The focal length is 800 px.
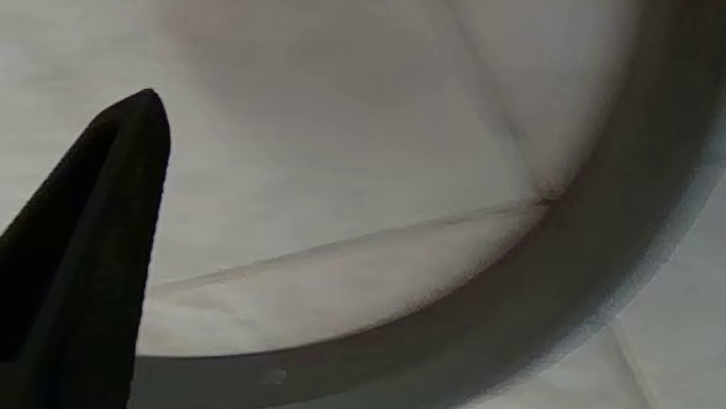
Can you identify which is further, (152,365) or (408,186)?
(152,365)

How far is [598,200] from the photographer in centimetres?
17.1

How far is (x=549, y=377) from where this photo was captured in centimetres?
23.0

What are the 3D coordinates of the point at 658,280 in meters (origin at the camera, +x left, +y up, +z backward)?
(-0.071, -0.018, -0.191)

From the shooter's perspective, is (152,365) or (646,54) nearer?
(646,54)

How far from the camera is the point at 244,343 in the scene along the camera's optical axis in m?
0.230

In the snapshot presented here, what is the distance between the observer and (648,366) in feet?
0.723

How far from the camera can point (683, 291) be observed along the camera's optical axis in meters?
0.193

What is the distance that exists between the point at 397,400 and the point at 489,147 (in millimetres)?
92

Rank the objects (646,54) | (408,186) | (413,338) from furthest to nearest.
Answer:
1. (413,338)
2. (408,186)
3. (646,54)

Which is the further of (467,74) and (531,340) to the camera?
(531,340)

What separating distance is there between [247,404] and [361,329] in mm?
41

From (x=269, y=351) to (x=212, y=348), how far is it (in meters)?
0.017

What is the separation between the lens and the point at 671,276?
0.621 ft

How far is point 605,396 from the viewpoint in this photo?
0.235 metres

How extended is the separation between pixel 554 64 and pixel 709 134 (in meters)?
0.036

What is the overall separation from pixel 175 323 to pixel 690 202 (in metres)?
0.141

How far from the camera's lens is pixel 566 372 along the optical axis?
0.227 metres

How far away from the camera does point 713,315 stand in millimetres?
200

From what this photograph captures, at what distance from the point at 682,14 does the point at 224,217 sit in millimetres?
112

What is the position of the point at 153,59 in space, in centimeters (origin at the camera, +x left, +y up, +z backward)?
(4.2, 2.9, -15.9)

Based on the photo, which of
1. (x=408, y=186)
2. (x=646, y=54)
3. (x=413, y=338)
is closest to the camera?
(x=646, y=54)

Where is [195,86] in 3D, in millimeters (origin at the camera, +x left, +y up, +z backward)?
(34, 24, -163)
